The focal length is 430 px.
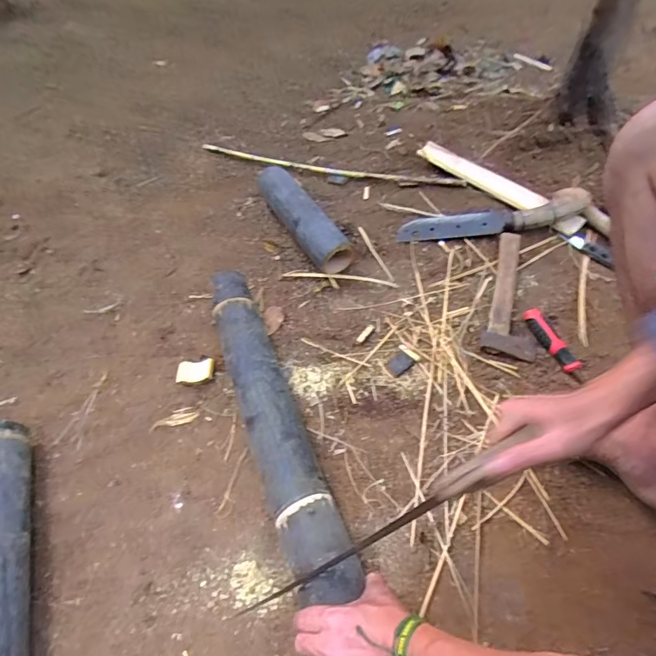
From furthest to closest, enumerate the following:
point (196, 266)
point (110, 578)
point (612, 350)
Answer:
point (196, 266) → point (612, 350) → point (110, 578)

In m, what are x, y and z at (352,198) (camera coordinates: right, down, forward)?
(0.058, -0.311, 1.045)

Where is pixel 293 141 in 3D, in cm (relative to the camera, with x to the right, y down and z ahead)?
(-10.1, -54.4, 126.4)

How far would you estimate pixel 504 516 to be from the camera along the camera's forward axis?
585mm

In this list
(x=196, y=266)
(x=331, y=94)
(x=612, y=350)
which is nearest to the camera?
(x=612, y=350)

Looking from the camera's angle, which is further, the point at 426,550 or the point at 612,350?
the point at 612,350

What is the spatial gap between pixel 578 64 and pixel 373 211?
54.0 centimetres

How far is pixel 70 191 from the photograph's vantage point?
3.795ft

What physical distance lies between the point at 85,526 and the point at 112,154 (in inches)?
41.71

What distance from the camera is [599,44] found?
2.955ft

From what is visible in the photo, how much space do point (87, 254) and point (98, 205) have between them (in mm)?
194

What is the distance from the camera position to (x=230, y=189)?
111.7 cm

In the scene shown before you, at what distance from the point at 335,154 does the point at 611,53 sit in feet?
2.10

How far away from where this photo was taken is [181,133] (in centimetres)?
134.2

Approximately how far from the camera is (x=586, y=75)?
94.5 cm

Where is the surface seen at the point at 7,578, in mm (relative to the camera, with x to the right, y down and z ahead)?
(-378, 295, 511)

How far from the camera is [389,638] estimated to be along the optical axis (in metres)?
0.41

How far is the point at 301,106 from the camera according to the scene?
1.43 m

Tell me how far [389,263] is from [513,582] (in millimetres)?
589

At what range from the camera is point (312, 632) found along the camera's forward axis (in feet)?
1.47

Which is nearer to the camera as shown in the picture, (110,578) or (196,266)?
(110,578)

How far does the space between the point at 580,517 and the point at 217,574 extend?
487 millimetres
